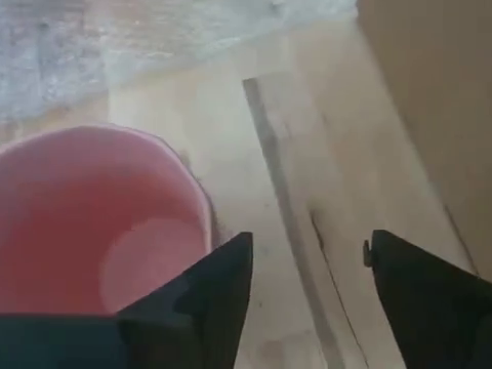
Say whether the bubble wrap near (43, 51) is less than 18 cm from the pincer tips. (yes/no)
no
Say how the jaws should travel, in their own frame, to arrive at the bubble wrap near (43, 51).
17.9 cm left, 6.3 cm up, 15.6 cm forward
